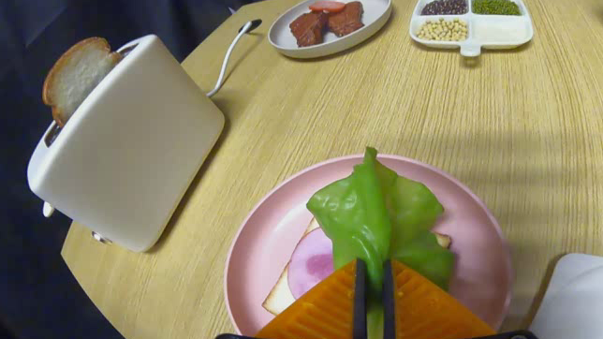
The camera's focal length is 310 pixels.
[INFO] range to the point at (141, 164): 0.283 m
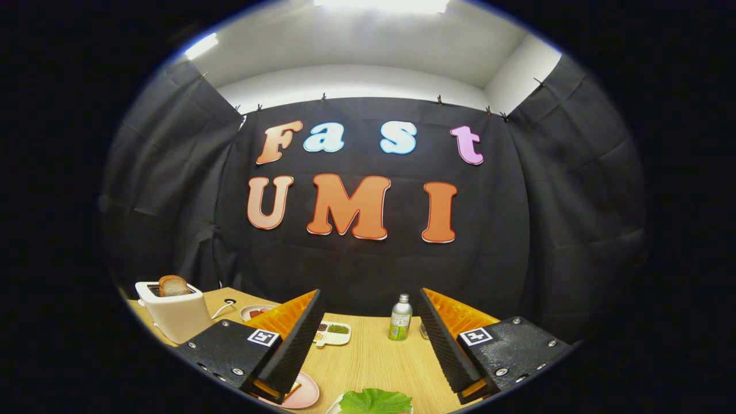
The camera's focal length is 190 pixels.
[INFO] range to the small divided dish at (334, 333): 0.464 m
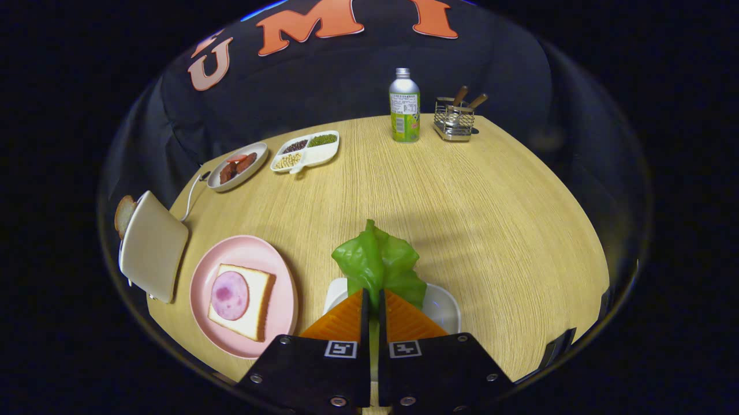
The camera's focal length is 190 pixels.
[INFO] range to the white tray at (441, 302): 0.158 m
